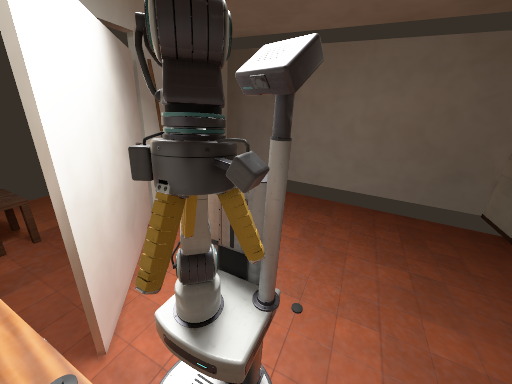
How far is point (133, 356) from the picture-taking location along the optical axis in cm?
135.4

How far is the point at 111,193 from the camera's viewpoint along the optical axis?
1571mm

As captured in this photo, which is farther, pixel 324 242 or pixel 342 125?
pixel 342 125

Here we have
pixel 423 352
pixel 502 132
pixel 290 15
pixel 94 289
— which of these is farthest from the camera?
pixel 502 132

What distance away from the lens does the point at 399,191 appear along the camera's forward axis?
13.614 ft

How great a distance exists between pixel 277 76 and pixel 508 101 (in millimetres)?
4751

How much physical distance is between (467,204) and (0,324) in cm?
538.1

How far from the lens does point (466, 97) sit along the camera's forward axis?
337.3 cm

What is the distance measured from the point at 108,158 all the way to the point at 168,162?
168.0 centimetres

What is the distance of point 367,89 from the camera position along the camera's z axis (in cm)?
390.1

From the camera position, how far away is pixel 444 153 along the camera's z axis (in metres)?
3.688

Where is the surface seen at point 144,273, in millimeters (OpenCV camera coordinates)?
(-103, 76, 201)

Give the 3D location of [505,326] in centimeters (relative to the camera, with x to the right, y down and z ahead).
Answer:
(195.4, 105.3, 169.9)

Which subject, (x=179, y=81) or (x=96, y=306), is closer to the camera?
(x=179, y=81)

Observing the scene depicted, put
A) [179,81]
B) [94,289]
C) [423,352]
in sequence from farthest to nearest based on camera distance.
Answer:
[423,352]
[94,289]
[179,81]

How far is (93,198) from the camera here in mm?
1287

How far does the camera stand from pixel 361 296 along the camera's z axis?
6.249ft

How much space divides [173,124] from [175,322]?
24.56 inches

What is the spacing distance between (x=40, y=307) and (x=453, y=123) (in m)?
5.559

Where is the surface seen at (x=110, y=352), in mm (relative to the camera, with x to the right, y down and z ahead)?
(-918, 1012, 1368)

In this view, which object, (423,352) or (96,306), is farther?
(423,352)

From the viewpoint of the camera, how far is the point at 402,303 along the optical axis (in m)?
1.857

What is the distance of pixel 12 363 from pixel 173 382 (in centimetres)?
75.4
